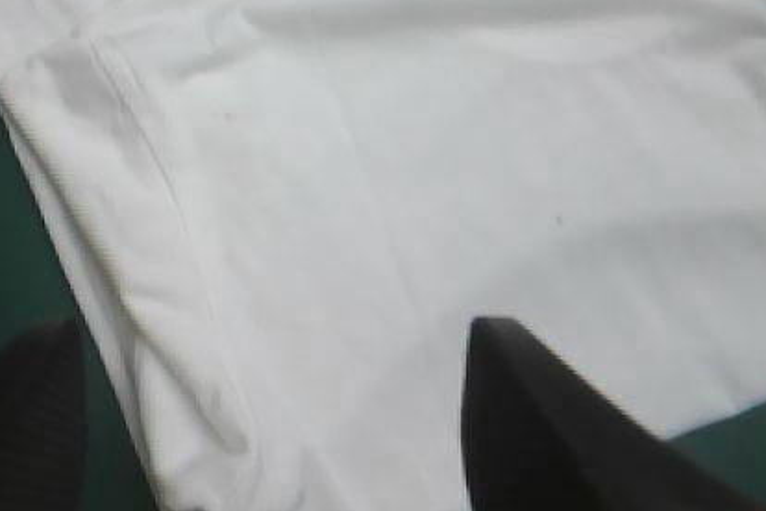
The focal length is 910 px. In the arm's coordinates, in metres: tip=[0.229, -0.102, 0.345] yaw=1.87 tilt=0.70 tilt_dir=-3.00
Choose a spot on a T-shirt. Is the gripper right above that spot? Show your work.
T-shirt: pixel (467, 150)
Spot straight below the gripper: (206, 429)
Gap right in the image ≈ 0.122 m
Gap up in the image ≈ 0.119 m
Image right, in the arm's axes = (cos(yaw), sin(yaw)) = (cos(1.87), sin(1.87)) = (-0.295, 0.956)
Image up, in the arm's axes = (-sin(yaw), cos(yaw)) = (-0.956, -0.295)
Move = gap right × image right + gap up × image up = 0.122 × (-0.295, 0.956) + 0.119 × (-0.956, -0.295) = (-0.150, 0.082) m
New position = tip + move = (0.229, -0.102) + (-0.150, 0.082) = (0.079, -0.020) m
Distance to move = √((-0.150)² + 0.082²) = 0.171 m
Lined up (within 0.02 m)? 0.171 ≥ 0.02, so no
